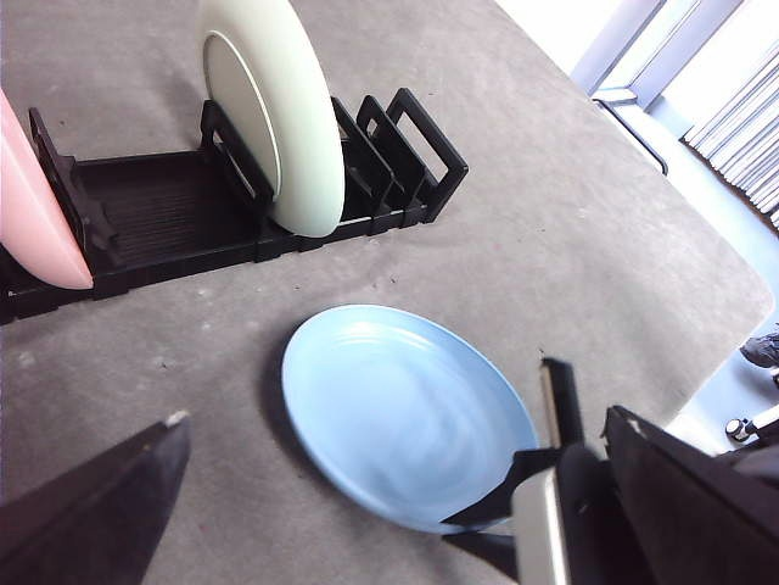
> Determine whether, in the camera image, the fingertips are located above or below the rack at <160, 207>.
below
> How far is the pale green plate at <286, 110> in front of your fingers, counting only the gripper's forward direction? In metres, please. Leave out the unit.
0.245
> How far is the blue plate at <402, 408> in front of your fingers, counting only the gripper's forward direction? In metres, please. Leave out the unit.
0.265
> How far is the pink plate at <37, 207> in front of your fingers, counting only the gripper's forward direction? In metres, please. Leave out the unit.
0.150
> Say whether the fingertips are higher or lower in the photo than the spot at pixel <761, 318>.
lower
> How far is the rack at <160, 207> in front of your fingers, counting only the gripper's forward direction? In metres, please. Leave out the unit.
0.341
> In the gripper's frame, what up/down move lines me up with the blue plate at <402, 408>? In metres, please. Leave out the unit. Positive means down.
0.163
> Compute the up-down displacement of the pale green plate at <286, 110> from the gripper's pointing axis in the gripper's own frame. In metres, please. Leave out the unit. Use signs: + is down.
-0.057
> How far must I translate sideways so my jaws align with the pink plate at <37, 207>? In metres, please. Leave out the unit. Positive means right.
-0.169
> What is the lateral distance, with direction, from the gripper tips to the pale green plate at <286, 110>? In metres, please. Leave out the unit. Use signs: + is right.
-0.068
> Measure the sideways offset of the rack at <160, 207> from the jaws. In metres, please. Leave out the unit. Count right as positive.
-0.195
